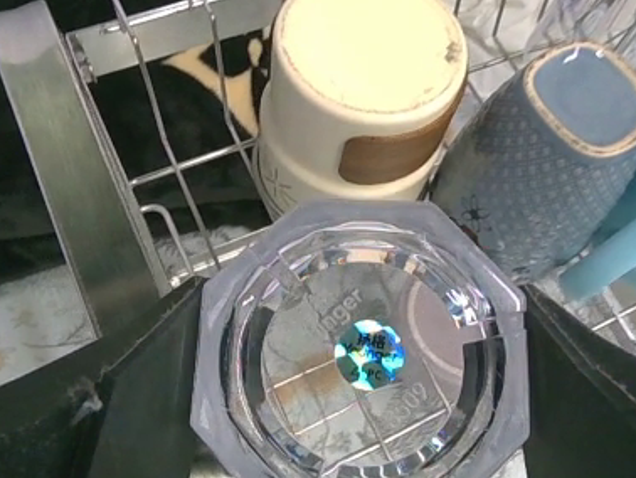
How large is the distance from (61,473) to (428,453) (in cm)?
6.2

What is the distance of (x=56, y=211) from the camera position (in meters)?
0.184

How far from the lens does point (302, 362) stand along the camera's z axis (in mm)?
121

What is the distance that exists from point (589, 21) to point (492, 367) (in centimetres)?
21.3

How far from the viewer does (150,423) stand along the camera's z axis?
104mm

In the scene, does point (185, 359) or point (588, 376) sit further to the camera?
point (185, 359)

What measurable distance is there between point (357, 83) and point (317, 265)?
0.310 ft

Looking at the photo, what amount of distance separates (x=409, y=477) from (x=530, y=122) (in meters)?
0.129

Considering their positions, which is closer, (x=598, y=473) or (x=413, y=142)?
(x=598, y=473)

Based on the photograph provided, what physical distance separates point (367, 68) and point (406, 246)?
9.8 centimetres

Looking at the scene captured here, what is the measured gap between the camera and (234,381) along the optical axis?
120mm

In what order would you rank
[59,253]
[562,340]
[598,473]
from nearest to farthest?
[598,473], [562,340], [59,253]

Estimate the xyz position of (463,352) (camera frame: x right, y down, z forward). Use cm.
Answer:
(2.6, 2.0, 11.7)

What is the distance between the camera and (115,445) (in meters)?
0.090

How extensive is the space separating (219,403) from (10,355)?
0.522m

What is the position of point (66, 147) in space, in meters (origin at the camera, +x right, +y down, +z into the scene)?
(-0.071, -0.026, 0.191)

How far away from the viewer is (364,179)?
224 millimetres

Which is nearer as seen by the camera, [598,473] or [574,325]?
[598,473]

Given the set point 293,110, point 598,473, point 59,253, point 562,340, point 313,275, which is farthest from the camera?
point 59,253

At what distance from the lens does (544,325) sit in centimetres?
11.2

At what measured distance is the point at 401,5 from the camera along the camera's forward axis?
21.5 centimetres

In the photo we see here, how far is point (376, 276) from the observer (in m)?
0.122

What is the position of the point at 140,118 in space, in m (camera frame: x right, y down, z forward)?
(-0.125, -0.086, 0.473)
